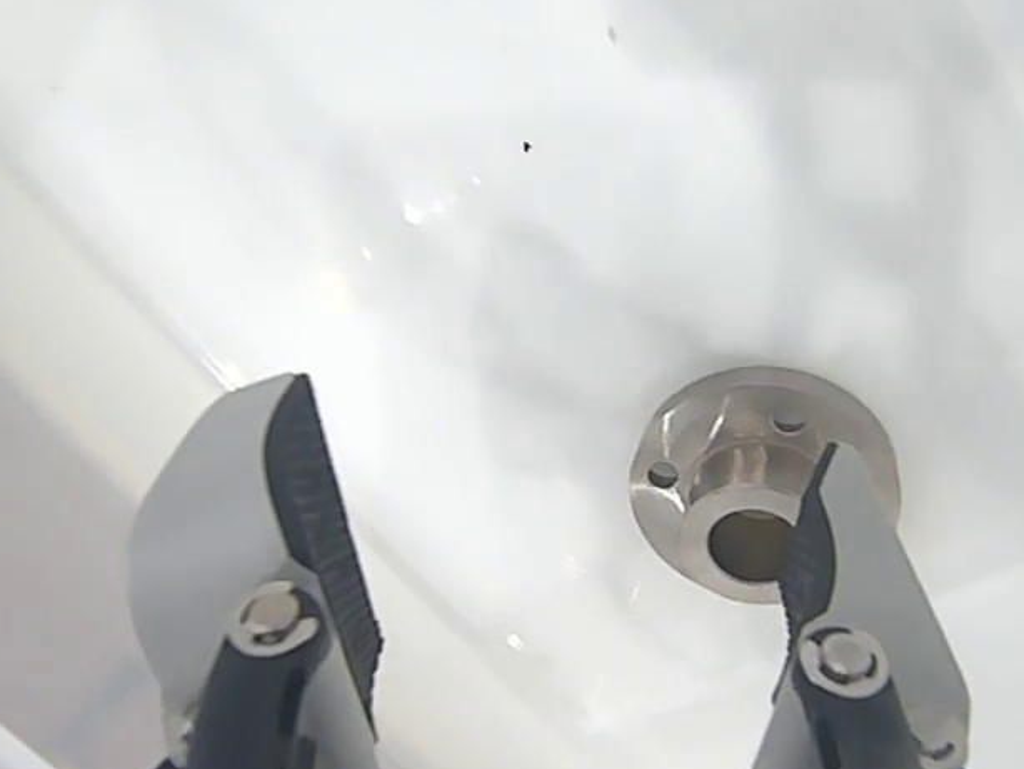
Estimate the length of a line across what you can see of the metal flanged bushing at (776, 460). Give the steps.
True size ≈ 5.0 cm
Endpoints: (652, 544), (861, 405)
Size in the image = √((861 - 652)² + (544 - 405)²) = 251 px
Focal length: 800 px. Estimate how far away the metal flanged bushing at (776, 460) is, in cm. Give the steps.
Distance from the camera = focal length · true size / size in the image = 800 · 5.0 / 251 = 15.9 cm
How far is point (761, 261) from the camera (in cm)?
14.9
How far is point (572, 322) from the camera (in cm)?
16.6
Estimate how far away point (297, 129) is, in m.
0.160
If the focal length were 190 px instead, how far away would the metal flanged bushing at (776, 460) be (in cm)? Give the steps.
Distance from the camera = focal length · true size / size in the image = 190 · 5.0 / 251 = 3.8 cm
